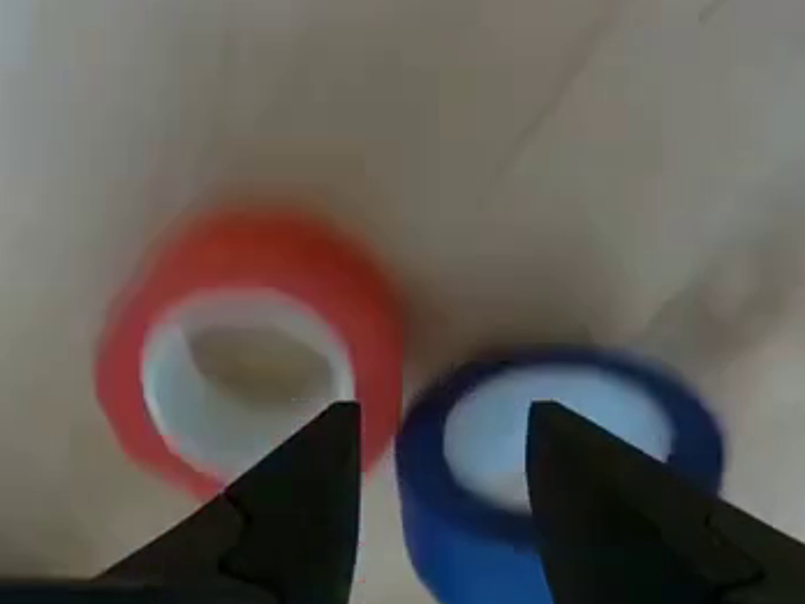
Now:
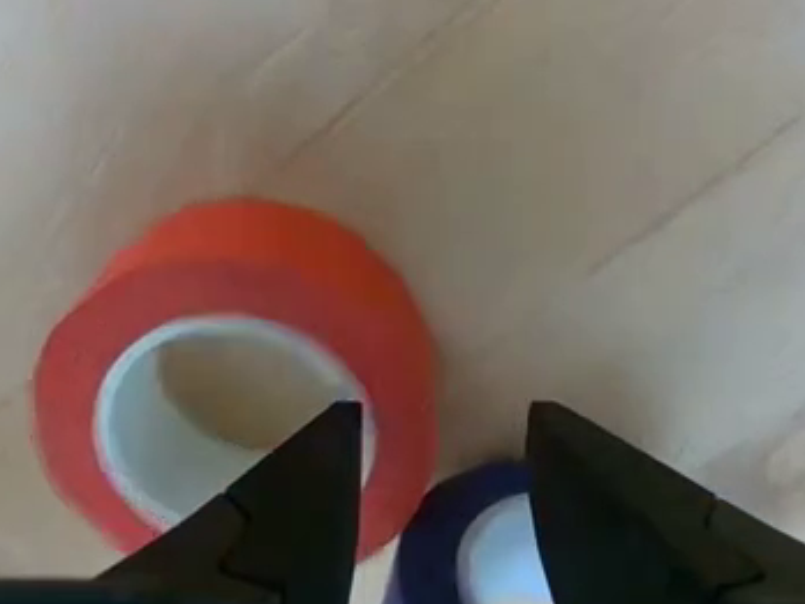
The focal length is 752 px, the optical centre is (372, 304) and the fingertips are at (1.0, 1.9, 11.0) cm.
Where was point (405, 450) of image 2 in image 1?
[385, 382]
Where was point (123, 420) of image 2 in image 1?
[166, 396]
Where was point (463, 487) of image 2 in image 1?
[441, 392]
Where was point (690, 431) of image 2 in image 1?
[632, 295]
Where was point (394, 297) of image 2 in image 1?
[360, 269]
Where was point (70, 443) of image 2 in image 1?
[124, 415]
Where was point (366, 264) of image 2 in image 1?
[332, 253]
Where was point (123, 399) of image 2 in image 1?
[163, 380]
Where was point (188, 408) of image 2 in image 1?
[216, 377]
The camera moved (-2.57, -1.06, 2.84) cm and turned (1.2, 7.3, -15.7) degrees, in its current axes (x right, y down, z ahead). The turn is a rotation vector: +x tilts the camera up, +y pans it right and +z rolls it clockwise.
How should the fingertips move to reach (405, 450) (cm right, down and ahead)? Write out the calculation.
Match in image 1: (385, 382)
Lens distortion: small
With the camera's turn undone = (385, 382) rotated by (-1.2, -7.3, 15.7) degrees = (266, 386)
Shift in x = 266 - 405 = -139 px
Pixels from centre = 266 - 372 = -106 px
Depth = (focal length * move right - pixels from centre * move ahead) / shift = (752 * (-2.57) - (-106) * 2.84) / (-139) = (-1932.64 - (-301.04)) / (-139) = -1631.6 / (-139) = 11.7 cm
Right of the camera = (x - centre x) * depth / focal length = (405 - 372) * 11.7 / 752 = 0.5 cm
Down from the camera = (y - centre y) * depth / focal length = (450 - 304) * 11.7 / 752 = 2.3 cm
From the fingertips = (right, down, depth) - fingertips = (0.5, 2.3, 11.7) - (1.0, 1.9, 11.0) = (-0.5, 0.4, 0.7) cm
If I closed now, would that point be between the fingertips? maybe
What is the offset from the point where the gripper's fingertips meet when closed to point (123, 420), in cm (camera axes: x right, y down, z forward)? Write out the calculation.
Match in image 1: (166, 396)
Lens distortion: small
With the camera's turn undone = (166, 396) rotated by (-1.2, -7.3, 15.7) degrees = (39, 341)
Shift in x = 39 - 123 = -84 px
Pixels from centre = 39 - 372 = -333 px
Depth = (focal length * move right - pixels from centre * move ahead) / shift = (752 * (-2.57) - (-333) * 2.84) / (-84) = (-1932.64 - (-945.72)) / (-84) = -986.92 / (-84) = 11.7 cm
Right of the camera = (x - centre x) * depth / focal length = (123 - 372) * 11.7 / 752 = -3.9 cm
Down from the camera = (y - centre y) * depth / focal length = (420 - 304) * 11.7 / 752 = 1.8 cm
From the fingertips = (right, down, depth) - fingertips = (-3.9, 1.8, 11.7) - (1.0, 1.9, 11.0) = (-4.9, -0.1, 0.7) cm
If I closed now, would that point be between the fingertips? maybe
